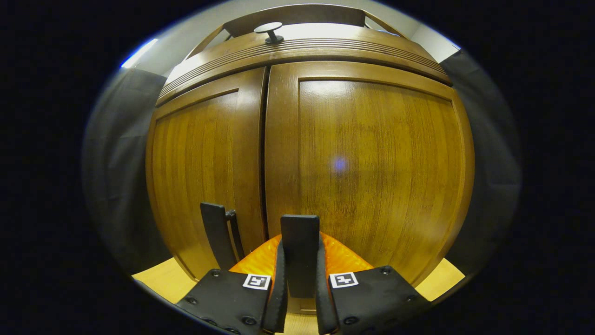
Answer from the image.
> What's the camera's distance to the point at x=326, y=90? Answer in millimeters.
129
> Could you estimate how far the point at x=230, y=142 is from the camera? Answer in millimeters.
150
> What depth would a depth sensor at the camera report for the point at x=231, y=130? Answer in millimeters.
149
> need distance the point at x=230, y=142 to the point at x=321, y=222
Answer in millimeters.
136
